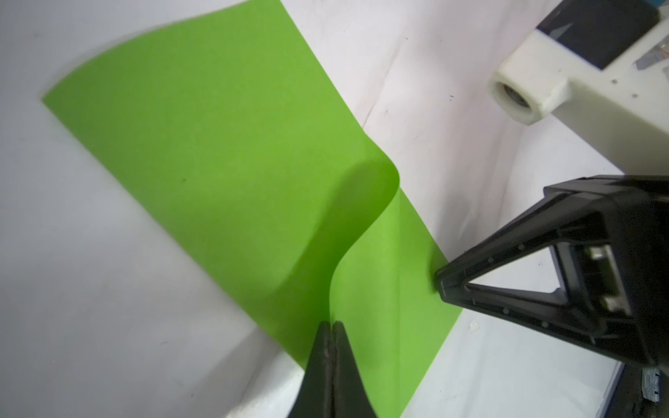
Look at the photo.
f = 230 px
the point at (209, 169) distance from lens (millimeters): 95
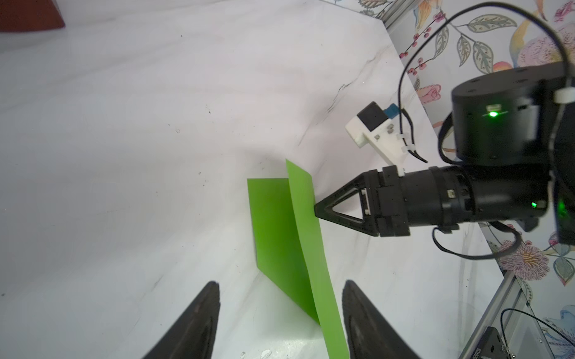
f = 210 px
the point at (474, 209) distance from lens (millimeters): 197
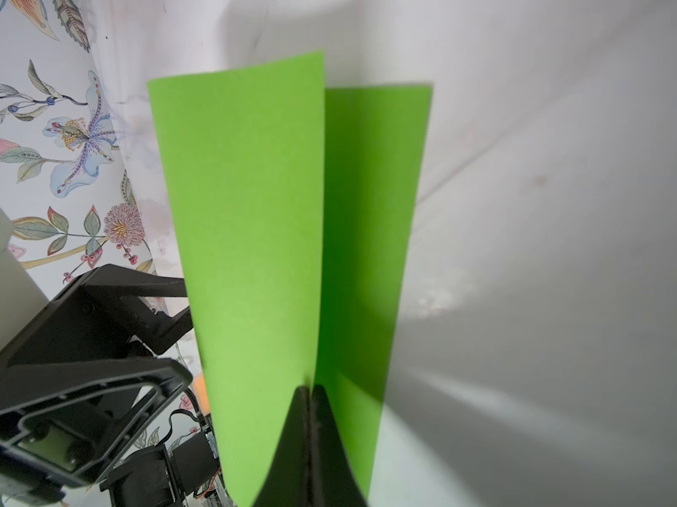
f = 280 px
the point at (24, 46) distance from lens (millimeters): 436
